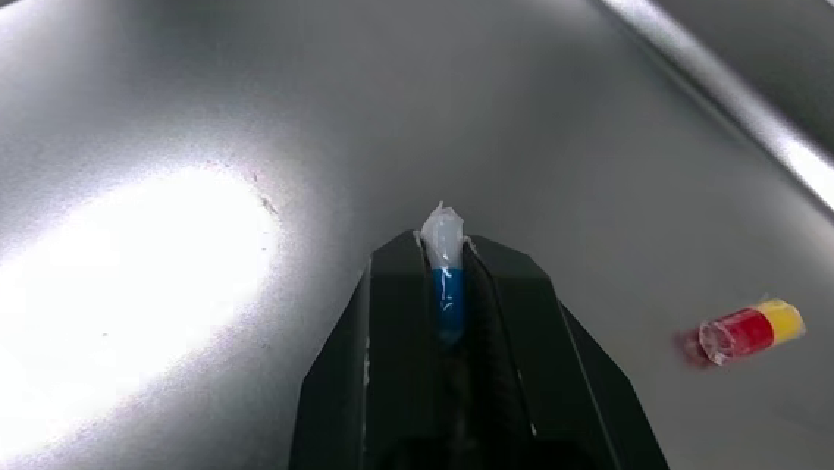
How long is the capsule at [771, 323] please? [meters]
approx. 0.020 m
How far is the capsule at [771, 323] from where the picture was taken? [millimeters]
approx. 103 mm
